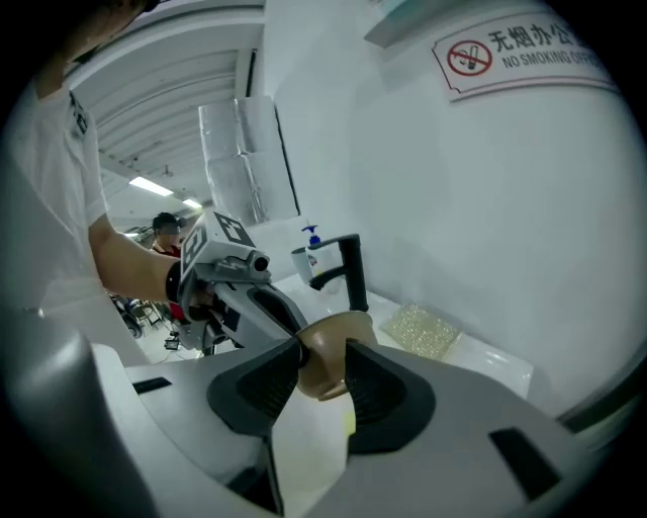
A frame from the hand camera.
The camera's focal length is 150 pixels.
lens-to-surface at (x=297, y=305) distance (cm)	44.3
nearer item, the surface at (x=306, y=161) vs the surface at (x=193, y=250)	surface at (x=193, y=250)
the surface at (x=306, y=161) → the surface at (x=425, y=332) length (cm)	62.2
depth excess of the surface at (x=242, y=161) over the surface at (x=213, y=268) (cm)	42.4
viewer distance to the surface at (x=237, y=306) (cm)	11.8
